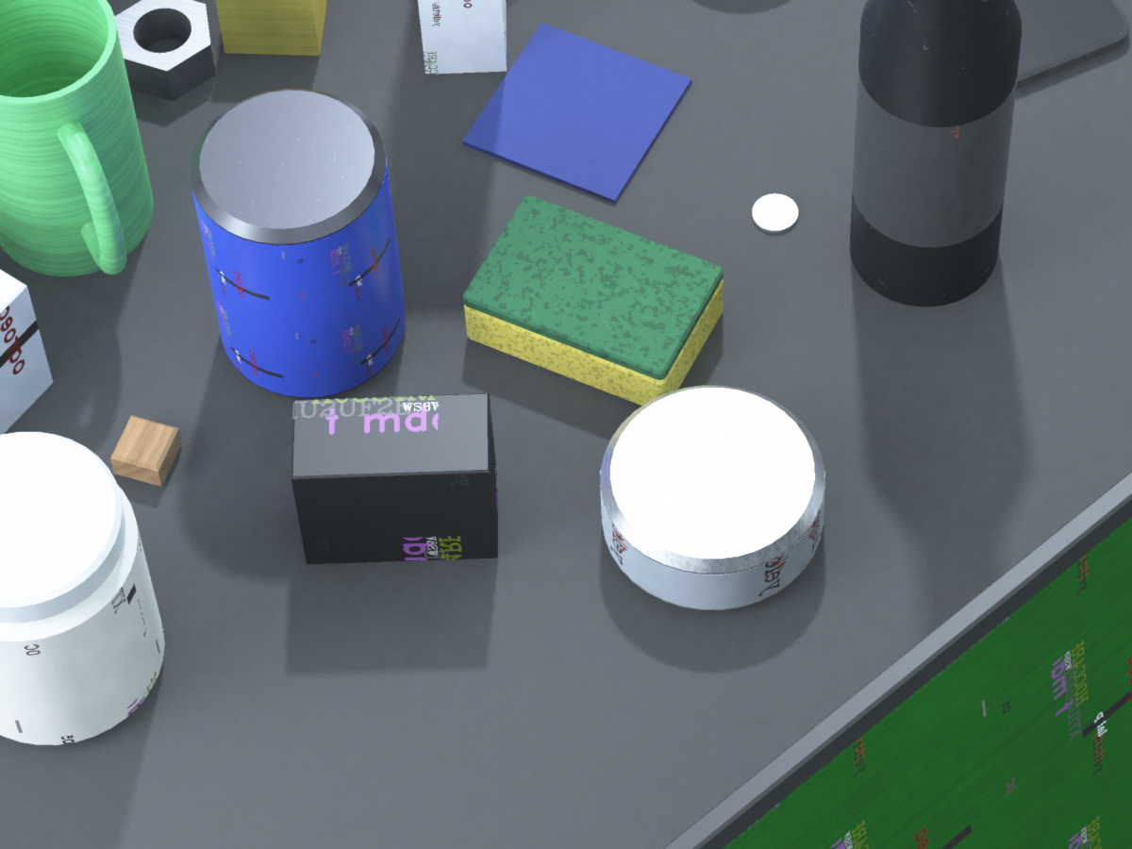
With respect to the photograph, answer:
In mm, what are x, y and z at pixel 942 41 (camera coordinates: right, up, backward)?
(138, 140, -1320)

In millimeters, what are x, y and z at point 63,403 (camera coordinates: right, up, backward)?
(-199, 8, -1435)

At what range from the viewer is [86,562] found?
1272 mm

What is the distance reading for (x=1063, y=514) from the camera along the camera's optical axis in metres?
1.389

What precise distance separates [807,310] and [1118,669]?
30.9 centimetres

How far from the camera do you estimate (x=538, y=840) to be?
1.319 m

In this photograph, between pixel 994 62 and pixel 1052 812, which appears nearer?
pixel 1052 812

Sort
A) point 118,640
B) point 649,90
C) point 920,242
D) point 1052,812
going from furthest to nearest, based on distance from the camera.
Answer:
point 649,90 → point 920,242 → point 118,640 → point 1052,812

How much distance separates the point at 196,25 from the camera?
1515 millimetres

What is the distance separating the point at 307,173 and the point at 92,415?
0.149 m

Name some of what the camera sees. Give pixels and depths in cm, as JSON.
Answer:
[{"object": "sponge", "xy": [593, 302], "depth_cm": 141.7}, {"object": "coin", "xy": [774, 213], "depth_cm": 147.2}]

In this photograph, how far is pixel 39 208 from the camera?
1.432m

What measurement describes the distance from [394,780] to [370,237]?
205 millimetres

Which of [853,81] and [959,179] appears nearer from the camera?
[959,179]

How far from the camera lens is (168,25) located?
5.021 feet

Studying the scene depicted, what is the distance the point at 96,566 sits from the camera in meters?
1.273

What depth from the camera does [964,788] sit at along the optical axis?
1.150 metres

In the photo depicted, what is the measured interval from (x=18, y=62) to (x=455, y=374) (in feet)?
0.709
